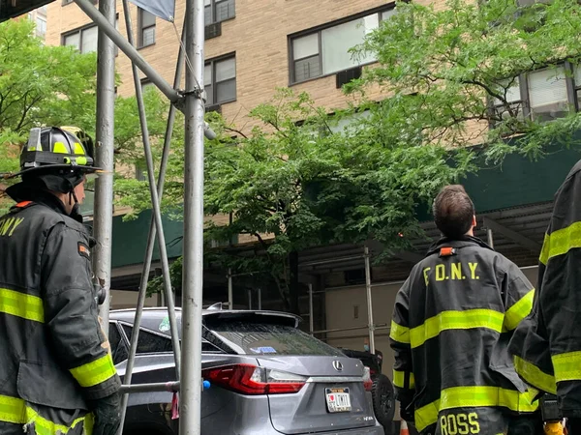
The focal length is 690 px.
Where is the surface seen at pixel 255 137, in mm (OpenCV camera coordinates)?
(-781, -1764, 15195)

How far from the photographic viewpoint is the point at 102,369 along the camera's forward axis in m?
2.54

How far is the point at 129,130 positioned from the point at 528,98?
9.10 metres

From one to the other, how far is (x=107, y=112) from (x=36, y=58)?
1243 centimetres

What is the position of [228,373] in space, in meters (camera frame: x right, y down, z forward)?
(-0.42, 1.06, 4.67)

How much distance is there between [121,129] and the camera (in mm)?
16203

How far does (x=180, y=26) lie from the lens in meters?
20.9

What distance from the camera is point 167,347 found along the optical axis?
17.3 feet

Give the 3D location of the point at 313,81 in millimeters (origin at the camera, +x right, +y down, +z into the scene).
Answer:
(643, -3847, 19453)

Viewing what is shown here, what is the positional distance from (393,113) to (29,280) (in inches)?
437

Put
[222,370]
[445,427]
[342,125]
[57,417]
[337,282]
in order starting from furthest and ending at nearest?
[337,282] → [342,125] → [222,370] → [445,427] → [57,417]

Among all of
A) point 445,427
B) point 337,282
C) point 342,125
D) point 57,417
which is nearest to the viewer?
point 57,417

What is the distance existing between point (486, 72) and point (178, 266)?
25.6 feet

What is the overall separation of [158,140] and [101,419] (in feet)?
54.6

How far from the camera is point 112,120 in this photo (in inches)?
162

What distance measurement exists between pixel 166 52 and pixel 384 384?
15.4 metres

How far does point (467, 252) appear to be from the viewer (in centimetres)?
349

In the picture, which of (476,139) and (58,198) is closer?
(58,198)

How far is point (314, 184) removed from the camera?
46.2ft

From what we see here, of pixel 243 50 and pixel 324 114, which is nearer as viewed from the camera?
pixel 324 114

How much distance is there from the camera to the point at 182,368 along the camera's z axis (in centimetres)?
314

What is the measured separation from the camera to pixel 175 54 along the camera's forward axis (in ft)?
73.0
